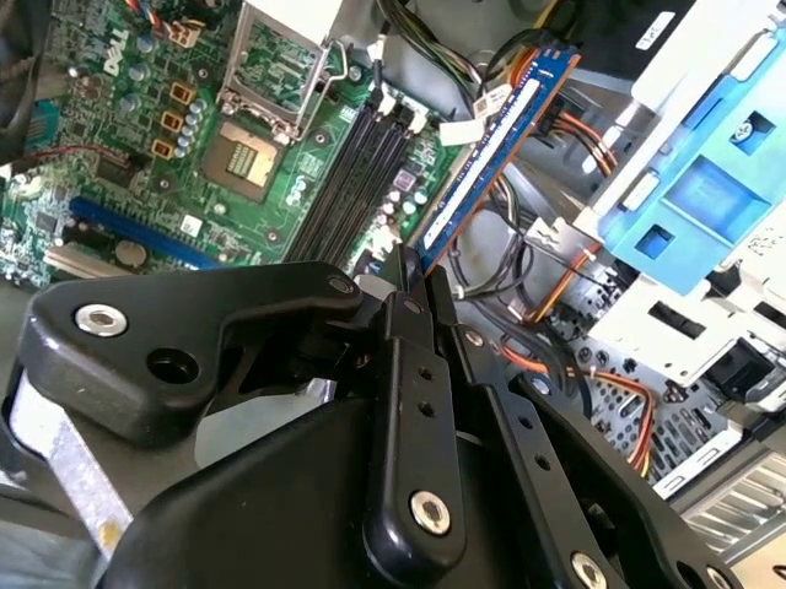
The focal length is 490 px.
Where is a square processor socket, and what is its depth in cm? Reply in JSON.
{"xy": [241, 160], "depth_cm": 30.7}
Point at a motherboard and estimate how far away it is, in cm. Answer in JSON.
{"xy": [200, 140], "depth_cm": 30.1}
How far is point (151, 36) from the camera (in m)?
0.27
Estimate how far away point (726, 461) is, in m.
0.23
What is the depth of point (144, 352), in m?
0.07
